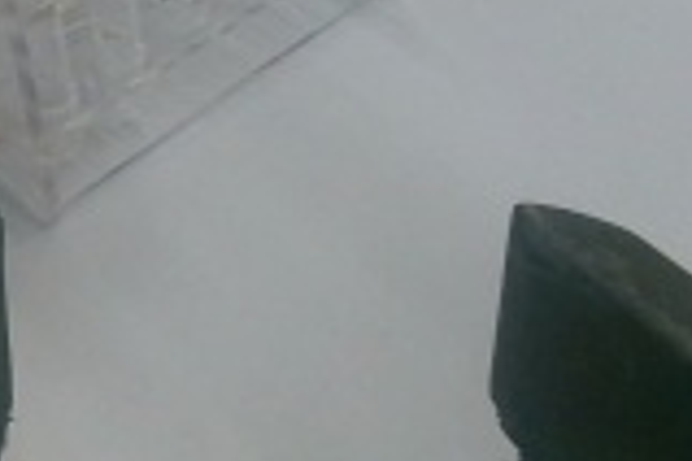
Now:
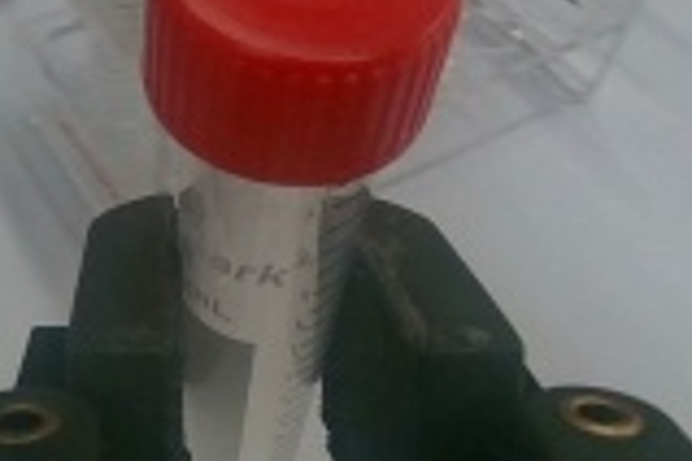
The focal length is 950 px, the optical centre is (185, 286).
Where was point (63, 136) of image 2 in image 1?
out of view
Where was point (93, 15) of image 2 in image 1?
out of view
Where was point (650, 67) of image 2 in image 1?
out of view
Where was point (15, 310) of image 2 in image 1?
out of view
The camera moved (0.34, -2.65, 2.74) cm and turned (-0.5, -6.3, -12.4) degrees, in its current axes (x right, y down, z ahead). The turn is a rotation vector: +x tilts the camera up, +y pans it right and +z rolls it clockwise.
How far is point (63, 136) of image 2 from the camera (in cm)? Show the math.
Match in image 1: out of view, so can't triangulate
Depth ≈ 26.1 cm
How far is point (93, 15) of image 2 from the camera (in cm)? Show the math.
Match in image 1: out of view, so can't triangulate
Depth ≈ 20.0 cm
